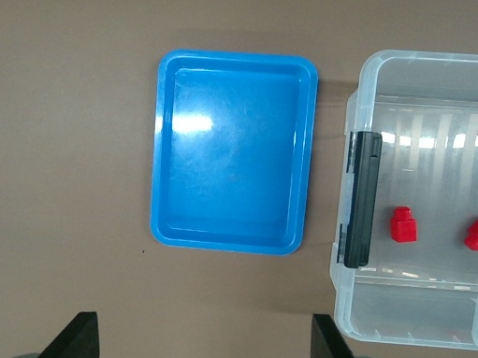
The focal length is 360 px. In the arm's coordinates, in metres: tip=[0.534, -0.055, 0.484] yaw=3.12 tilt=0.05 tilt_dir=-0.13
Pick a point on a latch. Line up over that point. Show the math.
Latch: pixel (357, 200)
Spot straight below the gripper: (236, 210)
Gap right in the picture: about 0.161 m
Gap up in the picture: about 0.030 m
Picture right, in the arm's axes = (cos(yaw), sin(yaw)) = (cos(3.12), sin(3.12)) = (-1.000, 0.022)
Picture up, in the arm's axes = (-sin(yaw), cos(yaw)) = (-0.022, -1.000)
Move = gap right * picture right + gap up * picture up = 0.161 * (-1.000, 0.022) + 0.030 * (-0.022, -1.000) = (-0.162, -0.026) m
Target = tip + move = (0.534, -0.055) + (-0.162, -0.026) = (0.372, -0.081) m
Length of the move = sqrt((-0.162)^2 + (-0.026)^2) = 0.164 m
Already lined up (within 0.02 m)? 0.164 >= 0.02, so no
